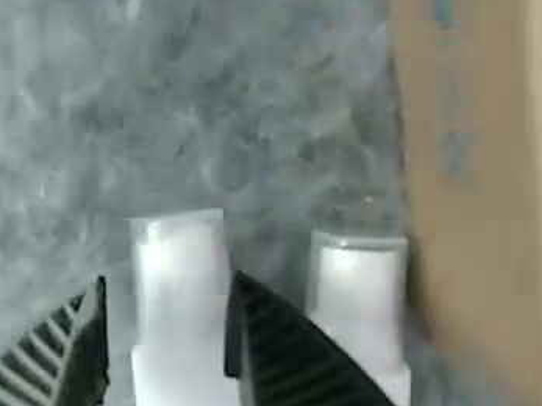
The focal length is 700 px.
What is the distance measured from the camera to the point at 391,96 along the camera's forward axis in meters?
0.14

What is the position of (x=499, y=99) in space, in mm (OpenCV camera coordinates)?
(29, -13, 97)

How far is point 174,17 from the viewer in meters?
0.14

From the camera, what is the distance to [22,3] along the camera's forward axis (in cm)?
13.2

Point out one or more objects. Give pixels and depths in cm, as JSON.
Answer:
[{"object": "cardboard box", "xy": [484, 81], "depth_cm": 10.0}]

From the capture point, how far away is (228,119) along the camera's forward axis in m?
0.14

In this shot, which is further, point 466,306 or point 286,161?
point 286,161

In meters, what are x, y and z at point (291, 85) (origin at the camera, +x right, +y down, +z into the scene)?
(0.004, -0.023, 0.138)

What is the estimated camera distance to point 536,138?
90mm

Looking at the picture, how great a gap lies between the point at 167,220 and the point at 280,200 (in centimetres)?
2.6

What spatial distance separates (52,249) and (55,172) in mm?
15

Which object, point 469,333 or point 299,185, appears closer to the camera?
point 469,333

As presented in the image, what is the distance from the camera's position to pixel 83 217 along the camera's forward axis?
0.442 ft

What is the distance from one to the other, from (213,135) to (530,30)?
0.06 metres

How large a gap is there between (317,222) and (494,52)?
53 millimetres

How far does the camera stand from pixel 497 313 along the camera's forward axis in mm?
106

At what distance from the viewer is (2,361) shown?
10.1cm
